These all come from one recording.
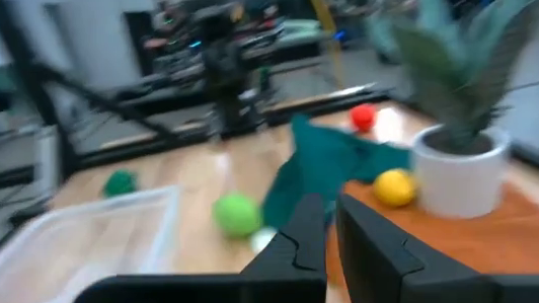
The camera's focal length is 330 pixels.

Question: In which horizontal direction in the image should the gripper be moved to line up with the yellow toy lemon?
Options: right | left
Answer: right

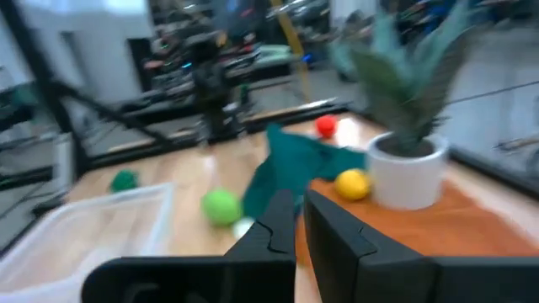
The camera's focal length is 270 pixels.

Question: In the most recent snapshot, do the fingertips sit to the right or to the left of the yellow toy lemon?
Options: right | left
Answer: left

